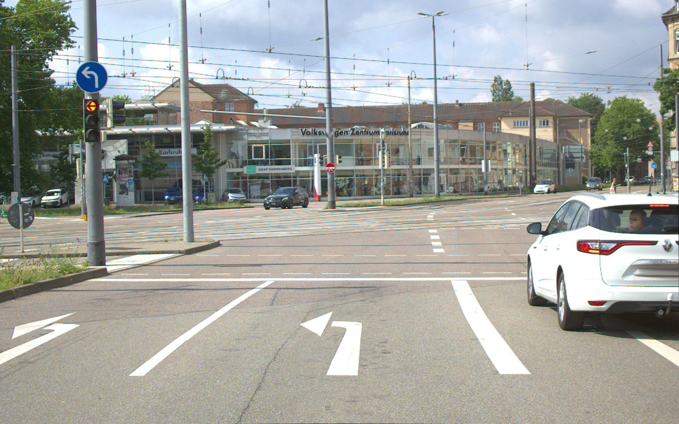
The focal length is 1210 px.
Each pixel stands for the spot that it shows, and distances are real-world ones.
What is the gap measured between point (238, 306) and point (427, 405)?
709 cm

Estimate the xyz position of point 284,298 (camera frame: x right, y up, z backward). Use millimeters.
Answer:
(-722, -1221, -16483)

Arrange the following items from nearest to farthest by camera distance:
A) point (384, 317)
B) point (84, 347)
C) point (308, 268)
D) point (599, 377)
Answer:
point (599, 377) → point (84, 347) → point (384, 317) → point (308, 268)

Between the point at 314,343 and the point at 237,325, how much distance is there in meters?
1.70

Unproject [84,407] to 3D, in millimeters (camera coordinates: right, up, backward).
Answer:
(-1734, -1362, -8304)

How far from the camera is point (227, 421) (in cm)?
781

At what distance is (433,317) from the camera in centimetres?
1411

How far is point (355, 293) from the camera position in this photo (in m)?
17.2

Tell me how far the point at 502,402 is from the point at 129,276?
12.7m

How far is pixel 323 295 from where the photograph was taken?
1673cm

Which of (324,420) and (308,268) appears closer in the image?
(324,420)

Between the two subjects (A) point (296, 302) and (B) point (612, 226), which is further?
(A) point (296, 302)

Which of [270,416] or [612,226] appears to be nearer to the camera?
[270,416]

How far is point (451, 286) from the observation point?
1843cm

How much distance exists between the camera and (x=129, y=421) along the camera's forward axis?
7839 millimetres

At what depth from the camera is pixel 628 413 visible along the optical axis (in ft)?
27.0

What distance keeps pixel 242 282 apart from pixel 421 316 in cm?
545

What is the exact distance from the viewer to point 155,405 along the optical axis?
27.4ft

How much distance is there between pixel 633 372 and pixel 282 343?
11.1 feet

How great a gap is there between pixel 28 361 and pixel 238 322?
334 centimetres

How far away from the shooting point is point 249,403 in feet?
27.6

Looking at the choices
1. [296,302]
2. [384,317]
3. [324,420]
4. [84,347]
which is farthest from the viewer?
[296,302]

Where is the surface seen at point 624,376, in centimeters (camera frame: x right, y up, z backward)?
(230, -135, -970)
